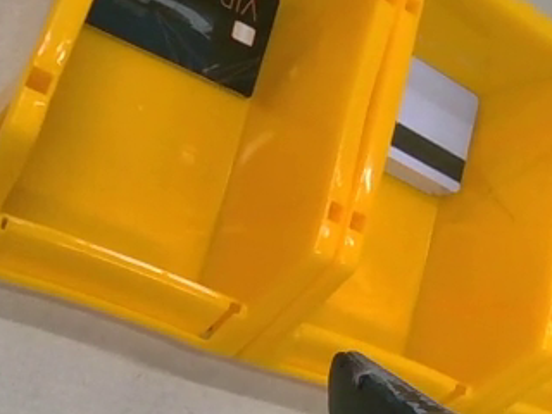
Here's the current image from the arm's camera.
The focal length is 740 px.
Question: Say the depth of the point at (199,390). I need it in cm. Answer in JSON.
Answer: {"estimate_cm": 31.6}

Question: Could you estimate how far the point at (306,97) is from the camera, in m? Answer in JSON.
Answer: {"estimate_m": 0.300}

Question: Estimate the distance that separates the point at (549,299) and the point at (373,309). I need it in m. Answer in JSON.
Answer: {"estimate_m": 0.081}

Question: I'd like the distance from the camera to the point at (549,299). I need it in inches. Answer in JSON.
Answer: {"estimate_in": 12.7}

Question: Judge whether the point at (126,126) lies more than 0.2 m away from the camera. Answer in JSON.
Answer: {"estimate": true}

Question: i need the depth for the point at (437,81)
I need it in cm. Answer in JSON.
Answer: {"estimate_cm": 38.3}

